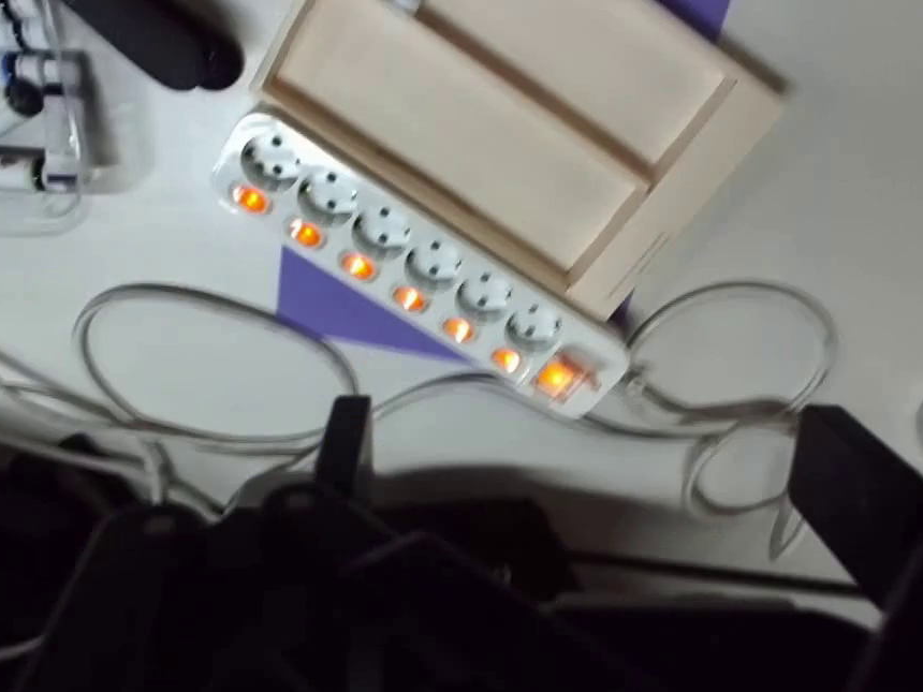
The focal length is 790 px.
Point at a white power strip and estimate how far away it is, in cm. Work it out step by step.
Pixel: (362, 234)
Opposite edges: (225, 146), (606, 391)
Size in pixels = √((606 − 225)² + (391 − 146)²) = 453 px
True size ≈ 31.0 cm
Distance = focal length × true size ÷ size in pixels = 790 × 31.0 ÷ 453 = 54.1 cm
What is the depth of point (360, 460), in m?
0.132
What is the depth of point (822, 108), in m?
0.507
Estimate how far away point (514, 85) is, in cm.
50.3
